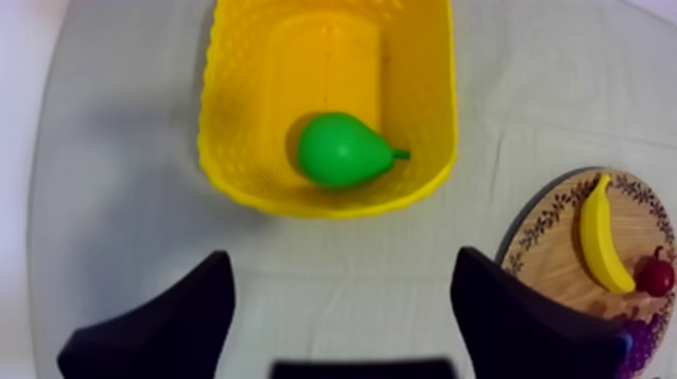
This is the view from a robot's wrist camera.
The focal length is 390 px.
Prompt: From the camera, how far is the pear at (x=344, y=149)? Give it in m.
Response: That's 0.329 metres.

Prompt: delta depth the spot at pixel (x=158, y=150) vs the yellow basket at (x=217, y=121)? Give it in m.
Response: About 0.094 metres.

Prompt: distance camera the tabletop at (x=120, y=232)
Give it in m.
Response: Estimated at 0.371 metres.

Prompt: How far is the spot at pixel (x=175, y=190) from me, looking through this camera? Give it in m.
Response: That's 0.378 metres.

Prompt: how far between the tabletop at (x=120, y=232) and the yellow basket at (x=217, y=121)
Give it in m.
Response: The distance is about 0.194 metres.

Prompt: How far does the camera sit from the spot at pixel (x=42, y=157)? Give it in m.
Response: It's roughly 0.367 metres from the lens.

